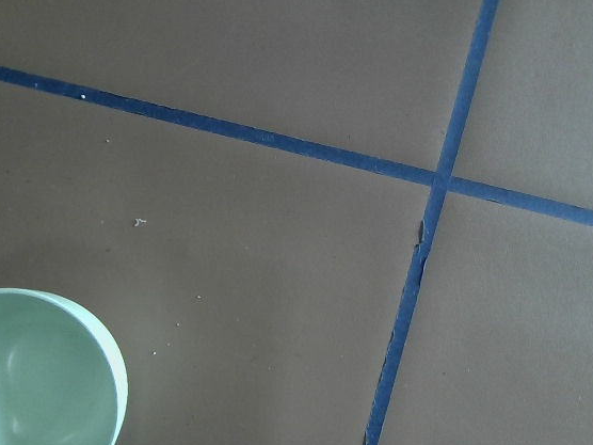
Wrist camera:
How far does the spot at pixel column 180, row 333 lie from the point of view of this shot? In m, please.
Estimated at 0.338 meters.
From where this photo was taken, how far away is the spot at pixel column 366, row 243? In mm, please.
Close to 331 millimeters.
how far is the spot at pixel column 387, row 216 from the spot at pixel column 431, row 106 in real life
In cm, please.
7.7 centimeters or so.
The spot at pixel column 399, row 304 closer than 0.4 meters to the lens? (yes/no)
yes
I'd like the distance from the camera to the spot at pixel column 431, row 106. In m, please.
The camera is 0.327 meters from the spot at pixel column 431, row 106.
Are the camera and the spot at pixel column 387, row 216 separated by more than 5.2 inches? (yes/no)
yes
